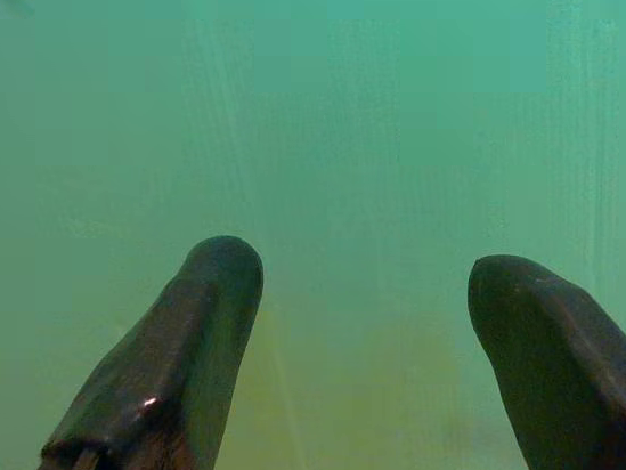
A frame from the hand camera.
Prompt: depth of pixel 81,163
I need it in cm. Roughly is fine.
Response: 16 cm

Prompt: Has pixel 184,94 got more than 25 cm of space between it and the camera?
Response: no

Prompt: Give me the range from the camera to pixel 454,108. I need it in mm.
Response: 158 mm

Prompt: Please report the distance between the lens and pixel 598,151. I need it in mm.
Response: 164 mm

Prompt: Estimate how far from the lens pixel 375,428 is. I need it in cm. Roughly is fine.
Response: 20 cm

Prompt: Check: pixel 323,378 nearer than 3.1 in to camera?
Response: no

